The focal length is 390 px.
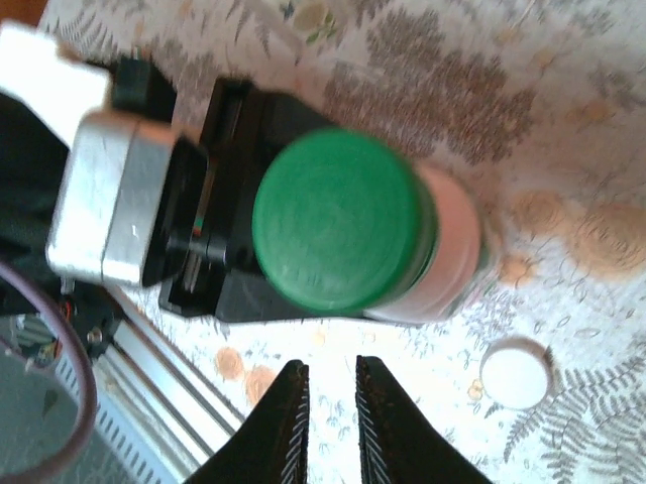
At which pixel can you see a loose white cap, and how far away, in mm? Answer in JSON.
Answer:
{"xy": [516, 373], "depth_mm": 238}

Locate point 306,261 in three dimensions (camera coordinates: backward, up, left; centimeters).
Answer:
(-8.2, -0.3, 0.4)

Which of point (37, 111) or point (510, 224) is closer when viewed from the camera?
point (37, 111)

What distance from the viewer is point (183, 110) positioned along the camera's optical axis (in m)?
0.374

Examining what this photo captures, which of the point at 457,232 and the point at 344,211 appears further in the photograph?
the point at 457,232

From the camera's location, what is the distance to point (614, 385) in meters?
0.223

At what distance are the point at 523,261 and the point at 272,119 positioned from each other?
0.606 feet

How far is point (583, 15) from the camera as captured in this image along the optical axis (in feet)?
0.791

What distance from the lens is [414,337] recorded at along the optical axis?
27.2 cm

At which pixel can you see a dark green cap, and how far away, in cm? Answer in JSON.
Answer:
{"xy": [338, 222], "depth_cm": 8.0}

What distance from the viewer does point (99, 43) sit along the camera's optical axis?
433mm

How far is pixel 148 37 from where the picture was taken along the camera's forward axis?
0.400m

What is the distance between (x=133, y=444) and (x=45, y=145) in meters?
0.321

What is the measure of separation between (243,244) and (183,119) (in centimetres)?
26.8

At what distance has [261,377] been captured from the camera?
320 millimetres

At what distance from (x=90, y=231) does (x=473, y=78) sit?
0.260m

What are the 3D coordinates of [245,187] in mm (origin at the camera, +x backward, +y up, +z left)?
(-151, 23, 30)

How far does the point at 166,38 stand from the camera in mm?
390

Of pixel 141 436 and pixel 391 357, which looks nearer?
pixel 391 357
